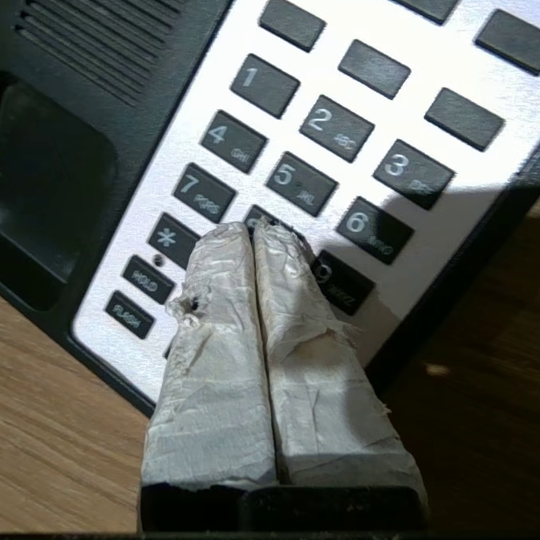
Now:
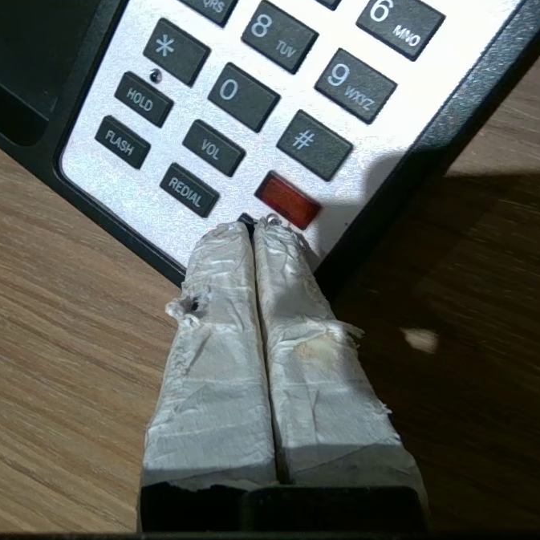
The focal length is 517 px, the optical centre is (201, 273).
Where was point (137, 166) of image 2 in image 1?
[143, 337]
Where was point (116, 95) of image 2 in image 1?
[123, 275]
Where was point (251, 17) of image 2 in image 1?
[242, 212]
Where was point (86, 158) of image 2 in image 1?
[96, 328]
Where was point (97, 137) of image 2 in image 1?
[107, 309]
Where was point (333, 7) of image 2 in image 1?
[314, 209]
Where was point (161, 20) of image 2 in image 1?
[163, 214]
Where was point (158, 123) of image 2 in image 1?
[161, 295]
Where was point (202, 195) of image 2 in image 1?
hidden
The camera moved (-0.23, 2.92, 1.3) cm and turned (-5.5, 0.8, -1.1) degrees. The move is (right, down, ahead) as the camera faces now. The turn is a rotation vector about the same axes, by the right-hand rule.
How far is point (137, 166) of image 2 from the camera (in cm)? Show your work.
Match in image 1: (143, 337)
Lens distortion: small
Without the rotation = (143, 337) rotated by (5.5, -0.8, 1.1) degrees = (135, 286)
Parallax in y = 286 - 166 = 120 px
Pixels from centre = 286 - 273 = 13 px
Depth = (focal length · move down - pixels from centre · move ahead) / parallax = (517 · 2.92 - 13 · 1.3) / 120 = (1509.64 - 16.9) / 120 = 1492.74 / 120 = 12.4 cm
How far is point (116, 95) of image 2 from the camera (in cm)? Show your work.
Match in image 1: (123, 275)
Lens distortion: small
Without the rotation = (123, 275) rotated by (5.5, -0.8, 1.1) degrees = (116, 224)
Parallax in y = 224 - 95 = 129 px
Pixels from centre = 224 - 273 = -49 px
Depth = (focal length · move down - pixels from centre · move ahead) / parallax = (517 · 2.92 - (-49) · 1.3) / 129 = (1509.64 - (-63.7)) / 129 = 1573.34 / 129 = 12.2 cm
